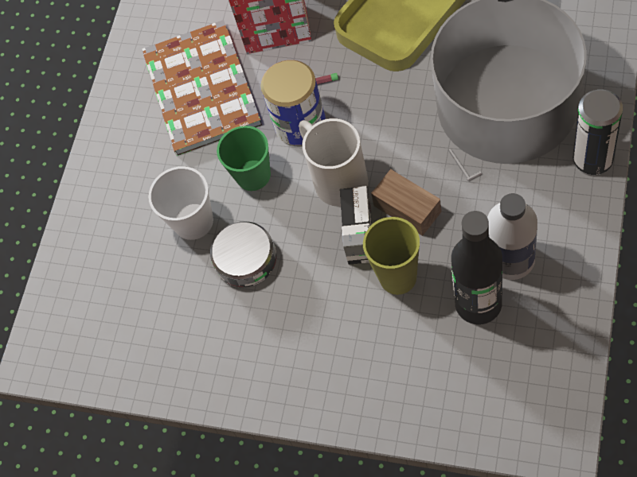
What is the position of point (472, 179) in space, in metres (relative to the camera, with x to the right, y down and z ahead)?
(0.208, -0.080, 1.542)

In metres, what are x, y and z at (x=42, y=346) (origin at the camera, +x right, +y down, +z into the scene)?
(-0.368, 0.144, 1.524)

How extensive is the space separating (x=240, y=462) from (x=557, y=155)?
3.413 feet

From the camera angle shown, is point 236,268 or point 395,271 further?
point 236,268

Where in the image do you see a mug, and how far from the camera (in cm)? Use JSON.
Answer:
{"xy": [330, 152], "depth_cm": 155.9}

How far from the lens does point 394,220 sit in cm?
141.5

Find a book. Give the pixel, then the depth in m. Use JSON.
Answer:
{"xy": [200, 87], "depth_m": 1.653}

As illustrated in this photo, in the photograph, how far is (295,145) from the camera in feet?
5.246

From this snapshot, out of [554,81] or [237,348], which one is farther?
[554,81]

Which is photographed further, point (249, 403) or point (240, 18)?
point (240, 18)

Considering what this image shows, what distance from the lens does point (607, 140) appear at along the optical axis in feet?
4.715

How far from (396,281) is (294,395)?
193 millimetres

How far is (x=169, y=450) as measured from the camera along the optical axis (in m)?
2.307

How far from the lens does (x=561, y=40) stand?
5.082 ft

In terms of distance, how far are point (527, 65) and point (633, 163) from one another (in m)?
0.922

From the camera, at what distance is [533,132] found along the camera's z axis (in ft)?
4.838

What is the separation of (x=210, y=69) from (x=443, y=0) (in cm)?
35.6

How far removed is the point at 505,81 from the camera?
1.597 meters

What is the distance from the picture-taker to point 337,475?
2.237 m
